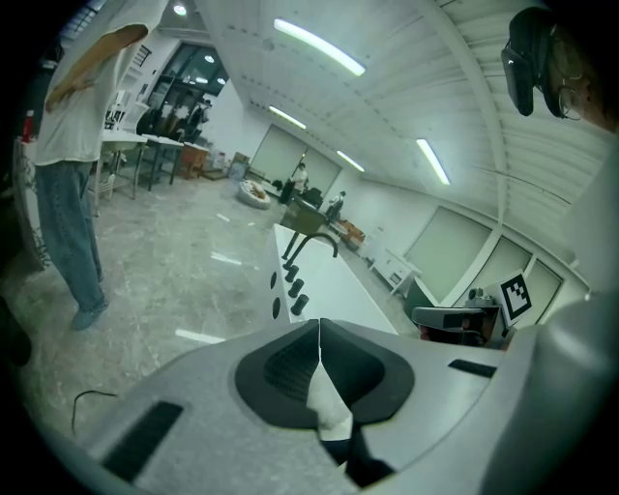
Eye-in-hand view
**Question:** distance camera the spot at pixel (427, 238)
Options: 1.55 m | 3.19 m
**Answer:** 3.19 m

**Question:** Is it the case that the spot at pixel (296, 118) lies farther from the camera than the spot at pixel (254, 217)?
Options: Yes | No
**Answer:** Yes

**Question:** I'm checking: the spot at pixel (344, 247) further than 3 m from the camera?
Options: Yes | No
**Answer:** Yes

**Question:** By how much does the camera's distance to the spot at pixel (310, 202) exceed its distance to the spot at pixel (341, 297)?
Options: 1.17 m | 2.35 m | 0.29 m | 0.58 m
**Answer:** 2.35 m

**Question:** What's the camera's distance to the spot at pixel (397, 131)?
Options: 4.02 m | 1.12 m | 7.61 m | 2.12 m
**Answer:** 2.12 m

